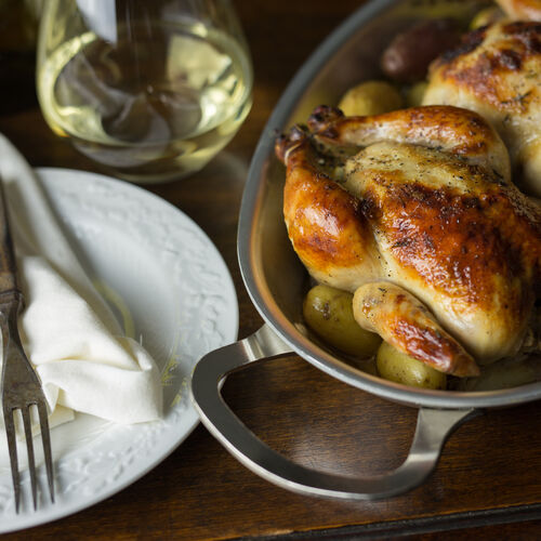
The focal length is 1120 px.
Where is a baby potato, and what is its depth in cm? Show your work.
Position in the image: (338, 321)
Opposite edges: (308, 291), (370, 355)
Size in pixels = √((370 - 308)² + (355 - 291)²) = 89 px
Real size ≈ 4.4 cm
Depth = focal length · real size / size in pixels = 1120 · 4.4 / 89 = 55.4 cm
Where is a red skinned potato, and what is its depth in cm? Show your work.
Position in the image: (418, 49)
Opposite edges: (384, 73), (453, 23)
Size in pixels = √((453 - 384)² + (73 - 23)²) = 85 px
Real size ≈ 5.4 cm
Depth = focal length · real size / size in pixels = 1120 · 5.4 / 85 = 71.2 cm
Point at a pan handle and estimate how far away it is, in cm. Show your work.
Position in the image: (282, 465)
Opposite edges: (192, 390), (427, 474)
Size in pixels = √((427 - 192)² + (474 - 390)²) = 250 px
Real size ≈ 11.1 cm
Depth = focal length · real size / size in pixels = 1120 · 11.1 / 250 = 49.7 cm
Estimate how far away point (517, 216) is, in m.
0.53
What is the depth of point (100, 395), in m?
0.54
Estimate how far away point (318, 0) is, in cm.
88.6
